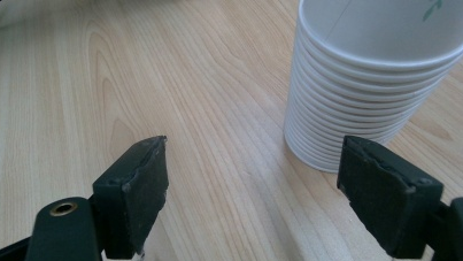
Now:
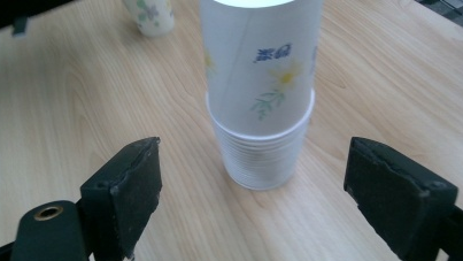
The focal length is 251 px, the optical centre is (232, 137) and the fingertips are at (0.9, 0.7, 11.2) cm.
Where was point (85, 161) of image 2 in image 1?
[107, 128]
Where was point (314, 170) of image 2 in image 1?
[409, 152]
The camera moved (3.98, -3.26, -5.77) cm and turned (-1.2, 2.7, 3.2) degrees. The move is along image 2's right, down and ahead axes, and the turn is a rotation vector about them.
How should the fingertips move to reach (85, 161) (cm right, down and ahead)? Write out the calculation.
Same point in image 1: (107, 128)
Lens distortion: small
Corrected for the turn = (107, 128) rotated by (1.2, -2.7, -3.2) degrees = (91, 130)
Shift in y = 130 - 161 = -31 px
Pixels from centre = 130 - 137 = -7 px
Depth = (focal length * move down - pixels from centre * move ahead) / shift = (251 * (-3.26) - (-7) * (-5.77)) / (-31) = (-818.26 - 40.39) / (-31) = -858.65 / (-31) = 27.7 cm
Right of the camera ~ -16.4 cm
Down from the camera ~ 2.7 cm
Offset = (right, down, depth) - fingertips = (-16.4, 2.7, 27.7) - (0.9, 0.7, 11.2) = (-17.3, 2.0, 16.5) cm
If I closed now, would that point be between the fingertips? no
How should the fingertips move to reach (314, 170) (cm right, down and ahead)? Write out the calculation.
Same point in image 1: (409, 152)
Lens distortion: small
Corrected for the turn = (409, 152) rotated by (1.2, -2.7, -3.2) degrees = (392, 137)
Shift in x = 392 - 314 = 78 px
Pixels from centre = 392 - 232 = 160 px
Depth = (focal length * move right - pixels from centre * move ahead) / shift = (251 * 3.98 - 160 * (-5.77)) / 78 = (998.98 - (-923.2)) / 78 = 1922.18 / 78 = 24.6 cm
Right of the camera = (x - centre x) * depth / focal length = (314 - 232) * 24.6 / 251 = 8.0 cm
Down from the camera = (y - centre y) * depth / focal length = (170 - 137) * 24.6 / 251 = 3.2 cm
Offset = (right, down, depth) - fingertips = (8.0, 3.2, 24.6) - (0.9, 0.7, 11.2) = (7.1, 2.5, 13.4) cm
If I closed now, would that point be between the fingertips? no
